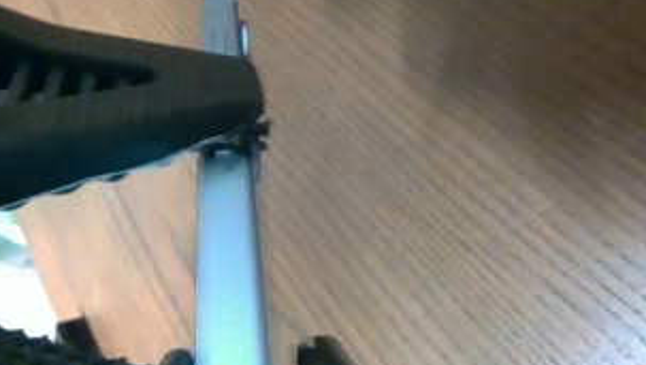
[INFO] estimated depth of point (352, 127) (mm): 214
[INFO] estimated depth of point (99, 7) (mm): 380
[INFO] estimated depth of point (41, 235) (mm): 566
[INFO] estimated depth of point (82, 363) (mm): 148
